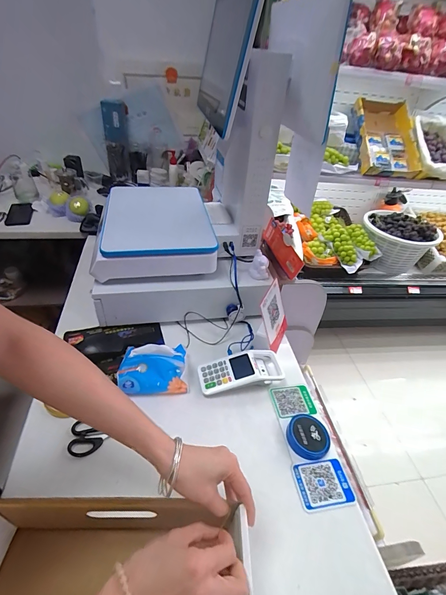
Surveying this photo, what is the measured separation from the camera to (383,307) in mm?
1568

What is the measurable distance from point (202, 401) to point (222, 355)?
107 mm

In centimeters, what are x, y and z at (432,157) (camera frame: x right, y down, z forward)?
(85.6, -57.2, 124.6)

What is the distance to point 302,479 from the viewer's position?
0.51 meters

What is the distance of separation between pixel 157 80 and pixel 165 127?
0.15 meters

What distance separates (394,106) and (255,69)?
111.6 centimetres

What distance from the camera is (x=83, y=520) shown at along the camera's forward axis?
409 mm

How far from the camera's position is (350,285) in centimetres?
150.7

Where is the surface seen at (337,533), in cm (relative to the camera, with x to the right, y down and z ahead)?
(17.0, 35.0, 45.2)

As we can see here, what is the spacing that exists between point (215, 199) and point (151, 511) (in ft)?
2.50

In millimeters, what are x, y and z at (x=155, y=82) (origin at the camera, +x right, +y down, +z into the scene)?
(-227, -723, 1022)

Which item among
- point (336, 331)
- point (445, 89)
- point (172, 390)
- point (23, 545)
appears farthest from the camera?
point (336, 331)

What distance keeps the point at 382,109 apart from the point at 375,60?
0.35 meters

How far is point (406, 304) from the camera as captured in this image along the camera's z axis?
1.55 m

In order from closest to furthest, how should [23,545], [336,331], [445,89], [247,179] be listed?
1. [23,545]
2. [247,179]
3. [445,89]
4. [336,331]

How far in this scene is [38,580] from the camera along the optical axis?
1.263 ft

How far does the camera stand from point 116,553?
1.355 ft

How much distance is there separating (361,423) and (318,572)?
4.182 feet

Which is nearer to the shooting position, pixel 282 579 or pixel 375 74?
pixel 282 579

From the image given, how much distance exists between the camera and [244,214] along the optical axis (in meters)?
0.72

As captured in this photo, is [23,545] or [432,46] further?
[432,46]

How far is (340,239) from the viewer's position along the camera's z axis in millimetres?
1472

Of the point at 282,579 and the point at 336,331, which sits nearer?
the point at 282,579
